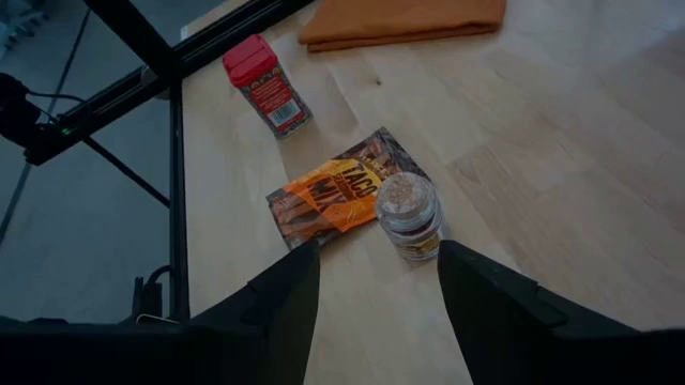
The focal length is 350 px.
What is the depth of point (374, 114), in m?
0.34
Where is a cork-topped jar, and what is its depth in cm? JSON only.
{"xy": [408, 212], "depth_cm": 20.4}
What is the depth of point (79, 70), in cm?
312.7
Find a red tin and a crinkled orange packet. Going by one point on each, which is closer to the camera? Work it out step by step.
Red tin: at (265, 87), depth ≈ 32.3 cm
Crinkled orange packet: at (337, 198), depth ≈ 28.5 cm
Comparison: 28.5 < 32.3
Closer to the camera: crinkled orange packet
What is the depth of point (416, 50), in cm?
36.7
